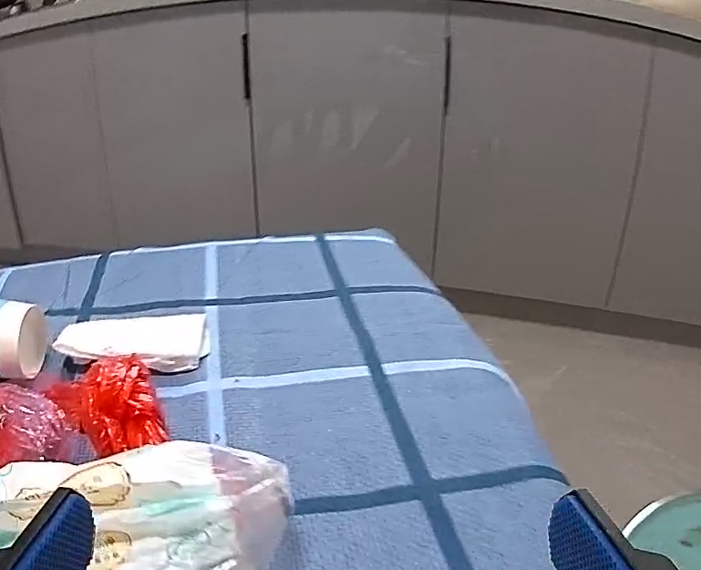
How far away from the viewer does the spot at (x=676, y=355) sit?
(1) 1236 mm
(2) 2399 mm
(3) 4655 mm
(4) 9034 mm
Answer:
1
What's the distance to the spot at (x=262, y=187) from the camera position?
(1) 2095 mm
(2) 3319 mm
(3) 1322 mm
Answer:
3
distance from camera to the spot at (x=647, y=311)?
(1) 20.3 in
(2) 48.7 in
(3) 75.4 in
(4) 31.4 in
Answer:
2
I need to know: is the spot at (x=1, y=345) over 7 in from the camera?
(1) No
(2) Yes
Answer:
2
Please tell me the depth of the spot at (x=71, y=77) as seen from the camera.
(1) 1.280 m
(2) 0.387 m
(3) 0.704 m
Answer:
1
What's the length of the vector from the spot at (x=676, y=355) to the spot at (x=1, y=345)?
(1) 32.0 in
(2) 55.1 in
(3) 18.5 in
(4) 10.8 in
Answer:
2
